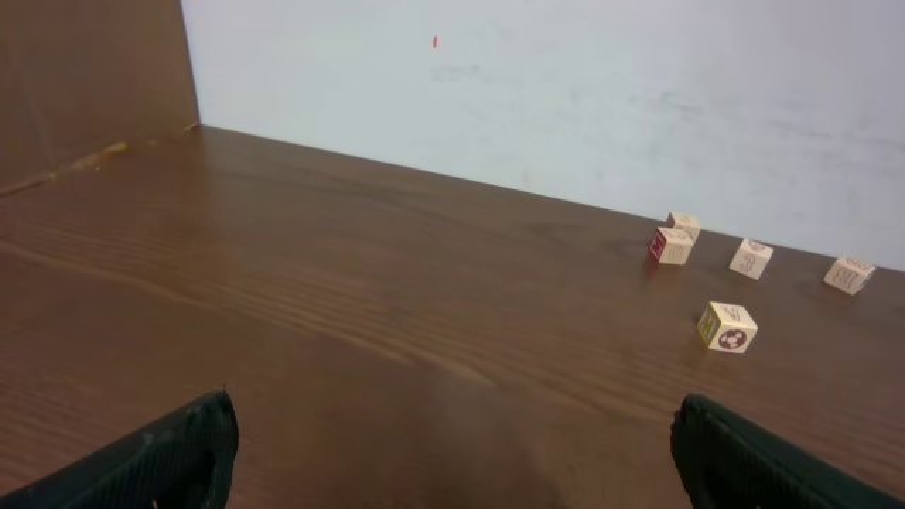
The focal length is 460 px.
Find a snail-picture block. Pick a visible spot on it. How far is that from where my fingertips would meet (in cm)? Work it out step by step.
Where the fingertips would meet: at (451, 418), depth ~ 9.5 cm
Snail-picture block: at (727, 327), depth ~ 37.2 cm
Forward = object depth - fingertip depth = 37.2 - 9.5 = 27.7 cm
Right of the fingertips ~ 22.3 cm
Down from the fingertips ~ 2.5 cm
Distance = sqrt(forward**2 + right**2 + down**2) = sqrt(27.7**2 + 22.3**2 + 2.5**2) = 35.6 cm
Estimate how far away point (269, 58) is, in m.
0.618
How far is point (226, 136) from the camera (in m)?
0.674
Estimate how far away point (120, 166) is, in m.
0.554
